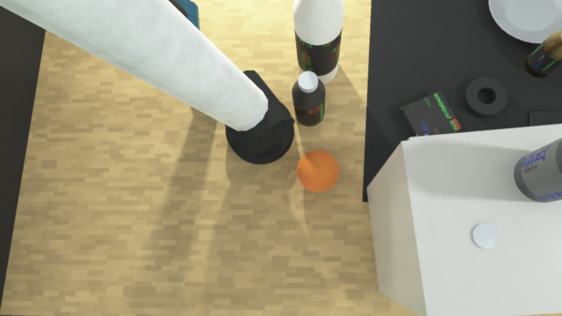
Checking: how far is the box seen at (429,116) from my camera right now?
(A) 69.3 centimeters
(B) 324.9 centimeters
(C) 32.0 centimeters
(D) 150.0 centimeters
-> A
Range to the point at (320,31)?
(A) 19.7 centimeters
(B) 11.6 centimeters
(C) 57.5 centimeters
(D) 33.7 centimeters
-> C
What's the range from the camera to the bottle seen at (308,99)?
(A) 135.7 centimeters
(B) 29.2 centimeters
(C) 62.9 centimeters
-> C
By how much does the camera's distance to the point at (276,152) exceed its distance to the point at (125,70)?
(A) 35.9 centimeters
(B) 23.9 centimeters
-> A
How far off is the coin seen at (485,236) from whoever took this picture?
(A) 14.6 centimeters
(B) 61.5 centimeters
(C) 23.6 centimeters
(D) 38.1 centimeters
-> D
